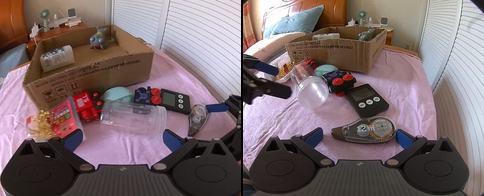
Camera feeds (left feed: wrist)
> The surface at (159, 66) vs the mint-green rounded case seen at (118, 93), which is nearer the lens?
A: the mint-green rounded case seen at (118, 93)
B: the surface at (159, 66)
A
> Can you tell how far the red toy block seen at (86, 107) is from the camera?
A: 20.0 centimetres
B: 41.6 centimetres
A
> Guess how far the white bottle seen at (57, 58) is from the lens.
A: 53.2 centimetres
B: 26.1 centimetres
B
